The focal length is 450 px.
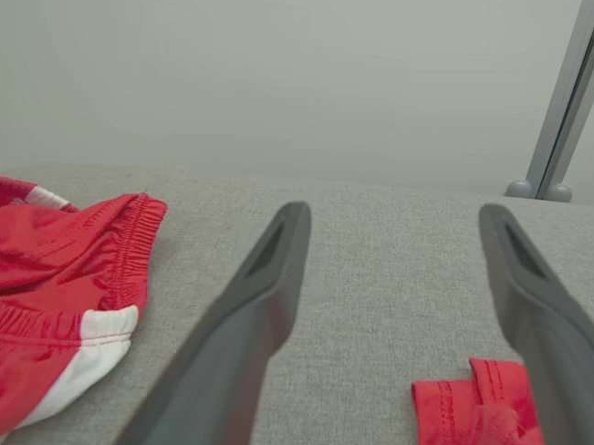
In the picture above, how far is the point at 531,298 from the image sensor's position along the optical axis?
7.2 cm

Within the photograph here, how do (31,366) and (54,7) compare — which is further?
(54,7)

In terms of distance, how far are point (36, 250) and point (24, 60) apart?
557mm

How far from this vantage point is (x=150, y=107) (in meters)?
0.717

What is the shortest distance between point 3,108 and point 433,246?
2.366 feet

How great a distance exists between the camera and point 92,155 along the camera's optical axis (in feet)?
2.562

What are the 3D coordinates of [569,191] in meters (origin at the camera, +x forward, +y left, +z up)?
(0.659, -0.445, 0.048)

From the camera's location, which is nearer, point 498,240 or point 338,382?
point 498,240

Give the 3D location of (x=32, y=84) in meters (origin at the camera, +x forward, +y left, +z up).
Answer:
(0.732, 0.379, 0.204)

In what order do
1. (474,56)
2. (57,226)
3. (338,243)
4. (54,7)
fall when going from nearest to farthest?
(57,226) < (338,243) < (474,56) < (54,7)

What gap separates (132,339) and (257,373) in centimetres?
20.1

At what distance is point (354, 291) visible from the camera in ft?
0.919

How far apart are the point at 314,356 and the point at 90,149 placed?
2.144 ft

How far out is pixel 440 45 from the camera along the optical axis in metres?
0.577

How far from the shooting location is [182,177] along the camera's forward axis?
42.1 cm

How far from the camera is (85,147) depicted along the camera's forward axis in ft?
2.553

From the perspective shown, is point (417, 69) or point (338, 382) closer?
point (338, 382)

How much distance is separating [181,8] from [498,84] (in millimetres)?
448

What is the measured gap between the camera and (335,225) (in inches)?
13.67

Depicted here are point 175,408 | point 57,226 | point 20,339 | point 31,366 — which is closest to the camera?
point 175,408

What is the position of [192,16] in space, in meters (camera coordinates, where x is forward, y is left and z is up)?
(0.627, 0.139, 0.277)

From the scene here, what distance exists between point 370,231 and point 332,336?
0.108 metres

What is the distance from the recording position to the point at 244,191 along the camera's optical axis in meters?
0.398
